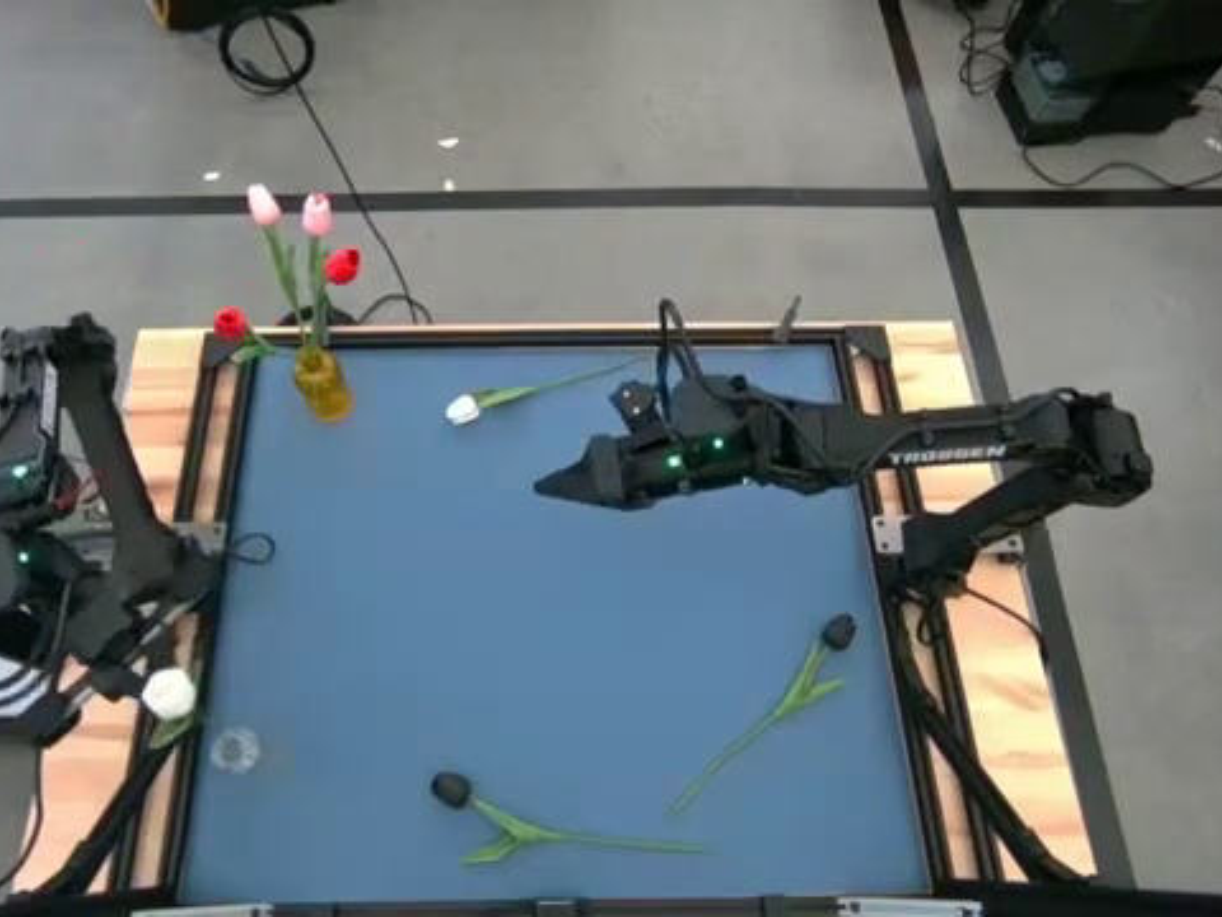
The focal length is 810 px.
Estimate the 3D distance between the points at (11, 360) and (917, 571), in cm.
96.1
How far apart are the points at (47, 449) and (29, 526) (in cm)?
7.8
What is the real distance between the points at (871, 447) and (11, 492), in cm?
71.1
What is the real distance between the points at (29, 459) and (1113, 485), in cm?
89.3
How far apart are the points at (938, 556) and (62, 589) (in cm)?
85.4
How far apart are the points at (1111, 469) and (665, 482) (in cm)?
36.6
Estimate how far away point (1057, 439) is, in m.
0.64
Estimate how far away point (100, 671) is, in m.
0.64
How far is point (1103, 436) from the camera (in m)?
0.68
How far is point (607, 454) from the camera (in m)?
0.69
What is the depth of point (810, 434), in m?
0.70
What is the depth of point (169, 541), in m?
0.91
